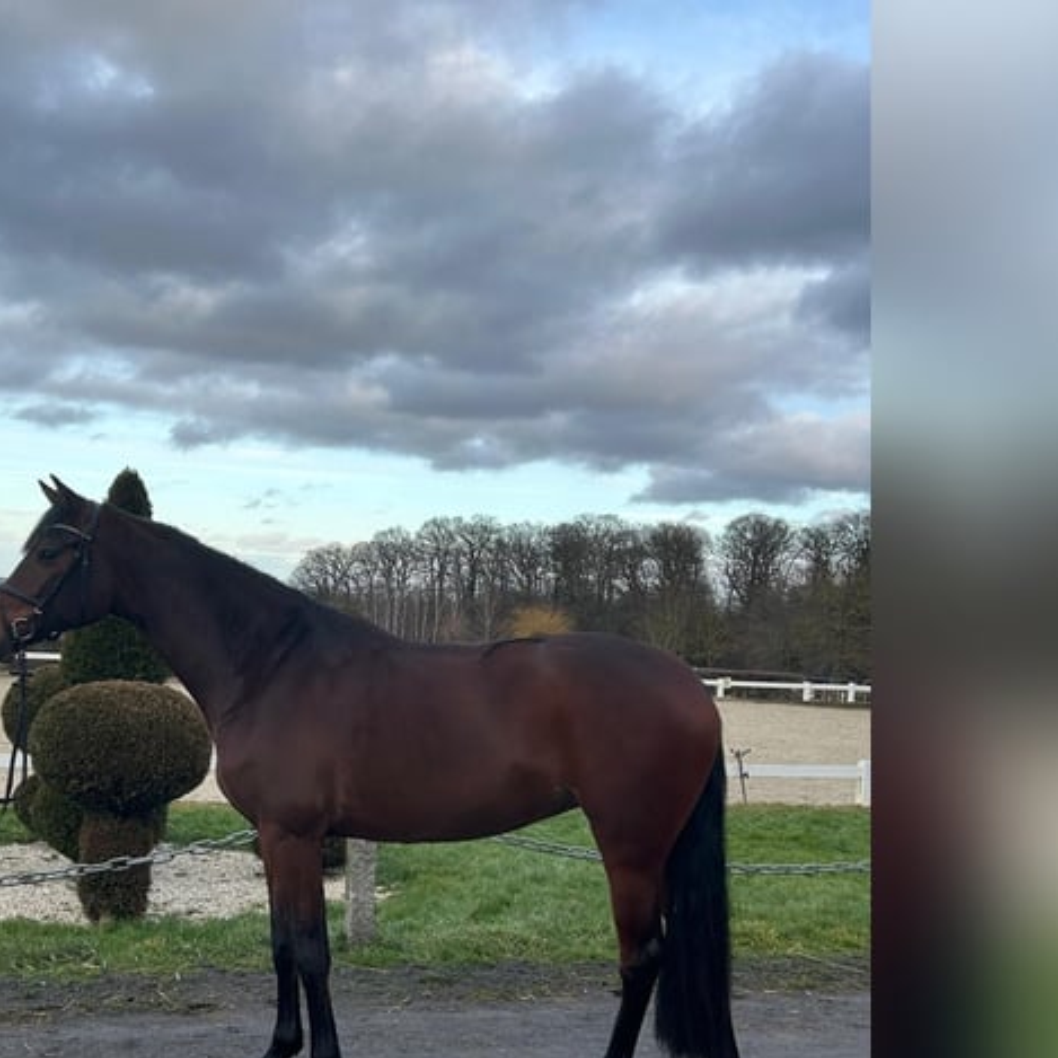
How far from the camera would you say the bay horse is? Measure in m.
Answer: 4.97 m
